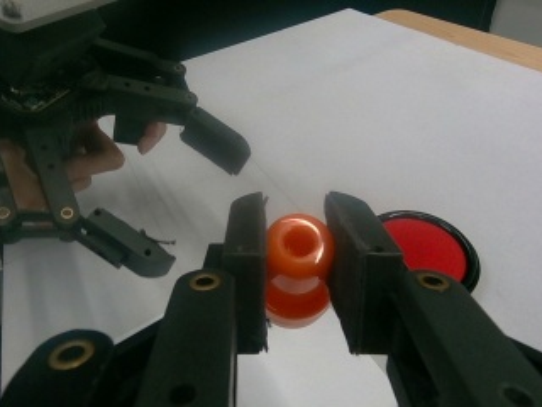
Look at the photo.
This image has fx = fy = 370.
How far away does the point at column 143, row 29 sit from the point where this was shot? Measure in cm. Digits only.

48.0

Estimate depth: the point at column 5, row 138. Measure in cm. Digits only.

15.7

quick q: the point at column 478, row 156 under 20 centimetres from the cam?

no

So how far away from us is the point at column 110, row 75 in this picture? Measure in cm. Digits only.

18.6

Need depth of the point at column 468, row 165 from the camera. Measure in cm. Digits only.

27.9

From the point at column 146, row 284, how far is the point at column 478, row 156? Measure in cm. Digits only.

25.9

